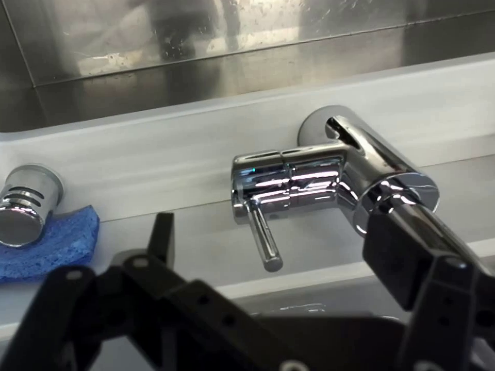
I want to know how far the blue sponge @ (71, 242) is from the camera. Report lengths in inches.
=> 11.0 inches
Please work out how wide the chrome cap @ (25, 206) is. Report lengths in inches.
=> 1.5 inches
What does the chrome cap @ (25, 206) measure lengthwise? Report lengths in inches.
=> 2.6 inches
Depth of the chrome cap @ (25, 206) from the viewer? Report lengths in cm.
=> 26.8 centimetres
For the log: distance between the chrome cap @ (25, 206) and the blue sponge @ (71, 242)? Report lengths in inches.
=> 1.6 inches
